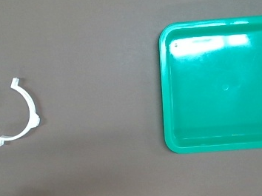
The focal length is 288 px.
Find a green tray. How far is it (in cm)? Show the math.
Location: (246, 135)
Opposite edges: (241, 18), (251, 148)
Size in the image = √((251 − 241)² + (148 − 18)²) = 130 px
Physical size ≈ 26.5 cm
Distance = focal length × physical size ÷ size in the image = 288 × 26.5 ÷ 130 = 58.7 cm
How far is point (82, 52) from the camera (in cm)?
59.6
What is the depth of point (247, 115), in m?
0.615
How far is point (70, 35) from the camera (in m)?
0.589
